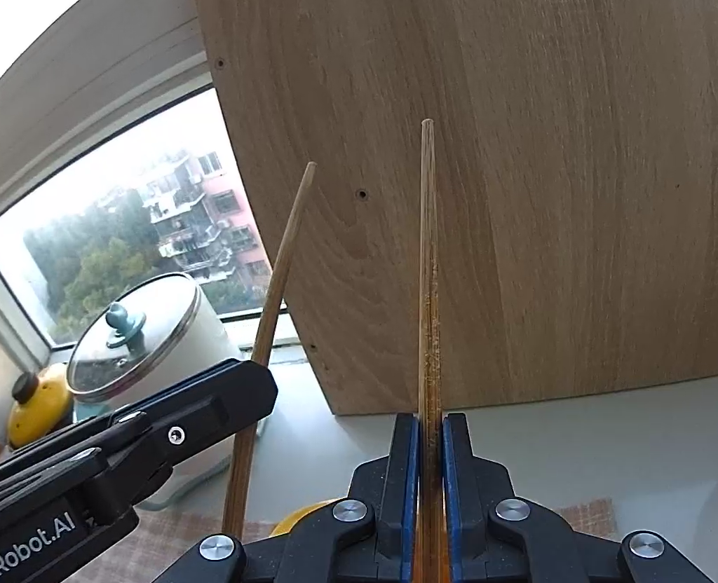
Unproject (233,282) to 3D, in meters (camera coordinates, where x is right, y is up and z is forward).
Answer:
(-0.161, 0.012, 0.538)

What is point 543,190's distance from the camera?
26.3 centimetres

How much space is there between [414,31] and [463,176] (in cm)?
10.2

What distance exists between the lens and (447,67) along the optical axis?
0.787 ft

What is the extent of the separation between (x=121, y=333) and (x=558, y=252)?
0.383 meters

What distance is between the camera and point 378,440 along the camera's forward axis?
376mm

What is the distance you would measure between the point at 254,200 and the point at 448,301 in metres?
0.166

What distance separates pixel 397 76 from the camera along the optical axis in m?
0.250

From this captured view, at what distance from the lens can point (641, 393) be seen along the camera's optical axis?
0.316 meters

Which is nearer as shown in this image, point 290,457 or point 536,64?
point 536,64

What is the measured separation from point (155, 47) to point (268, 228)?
194 millimetres

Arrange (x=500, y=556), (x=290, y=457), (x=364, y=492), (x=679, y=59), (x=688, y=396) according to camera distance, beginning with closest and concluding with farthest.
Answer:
(x=500, y=556)
(x=364, y=492)
(x=679, y=59)
(x=688, y=396)
(x=290, y=457)

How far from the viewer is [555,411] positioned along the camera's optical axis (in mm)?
338

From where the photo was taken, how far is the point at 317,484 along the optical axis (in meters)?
0.358

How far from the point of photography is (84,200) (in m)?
0.494

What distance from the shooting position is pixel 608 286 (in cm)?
28.2

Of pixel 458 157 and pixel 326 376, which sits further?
pixel 326 376

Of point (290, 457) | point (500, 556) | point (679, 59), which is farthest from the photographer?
point (290, 457)

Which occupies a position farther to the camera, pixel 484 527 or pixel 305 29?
pixel 305 29

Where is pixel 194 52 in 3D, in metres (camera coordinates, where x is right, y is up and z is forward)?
(-0.141, 0.193, 0.296)

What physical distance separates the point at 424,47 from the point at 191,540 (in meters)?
0.444

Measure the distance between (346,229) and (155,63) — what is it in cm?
22.8

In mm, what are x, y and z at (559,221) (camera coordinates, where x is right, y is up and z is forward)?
(135, 49, 270)
